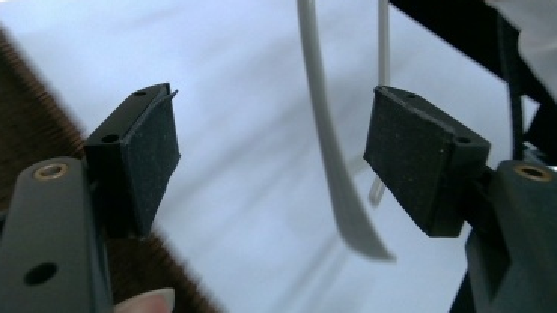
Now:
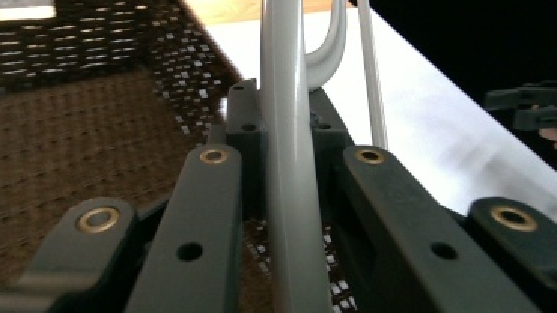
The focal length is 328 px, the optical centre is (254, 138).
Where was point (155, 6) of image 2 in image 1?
out of view
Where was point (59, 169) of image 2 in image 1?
out of view
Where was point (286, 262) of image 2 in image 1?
moved
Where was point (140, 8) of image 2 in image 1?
out of view
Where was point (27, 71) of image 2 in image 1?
out of view
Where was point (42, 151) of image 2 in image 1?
out of view
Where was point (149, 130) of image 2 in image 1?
out of view
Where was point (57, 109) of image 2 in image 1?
out of view
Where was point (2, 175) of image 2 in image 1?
out of view
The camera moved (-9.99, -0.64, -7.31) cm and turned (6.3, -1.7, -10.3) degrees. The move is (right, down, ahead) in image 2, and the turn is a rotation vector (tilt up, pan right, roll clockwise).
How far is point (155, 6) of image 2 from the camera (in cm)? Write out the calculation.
In image 1: out of view, so can't triangulate
Depth by eye ~ 32.2 cm
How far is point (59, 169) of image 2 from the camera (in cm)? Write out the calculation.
In image 1: out of view, so can't triangulate
Depth by eye ~ 27.2 cm
